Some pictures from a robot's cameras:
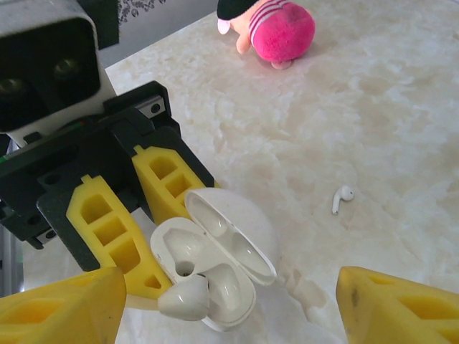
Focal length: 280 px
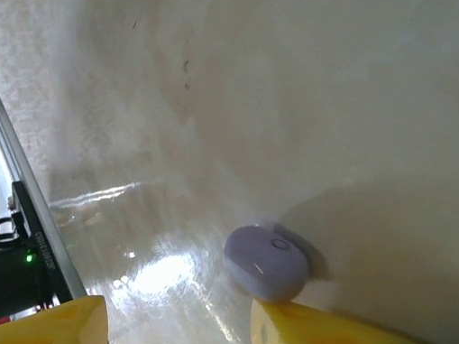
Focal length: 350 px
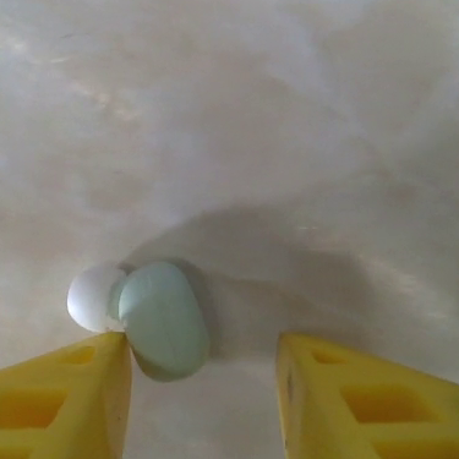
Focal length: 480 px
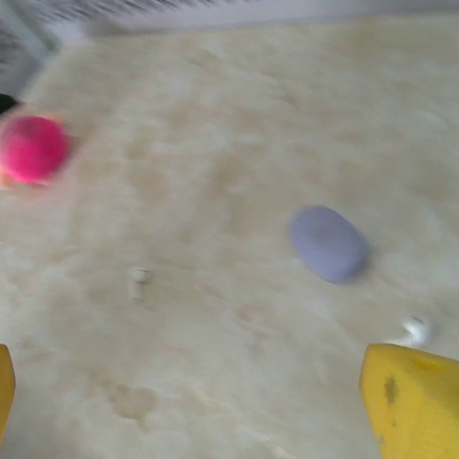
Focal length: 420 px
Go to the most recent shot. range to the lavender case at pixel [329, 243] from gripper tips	22 cm
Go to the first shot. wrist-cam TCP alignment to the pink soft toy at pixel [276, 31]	6 cm right, 8 cm up
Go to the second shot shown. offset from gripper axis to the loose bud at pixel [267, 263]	2 cm right, 2 cm up
